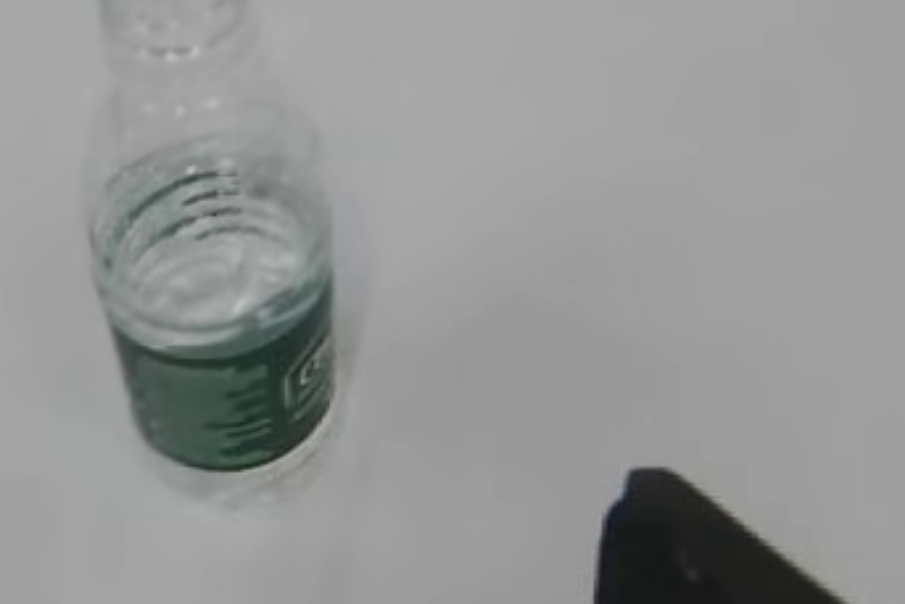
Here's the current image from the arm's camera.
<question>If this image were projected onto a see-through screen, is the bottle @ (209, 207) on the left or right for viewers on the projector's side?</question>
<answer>left</answer>
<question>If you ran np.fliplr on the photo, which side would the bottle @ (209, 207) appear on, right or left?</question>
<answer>right</answer>
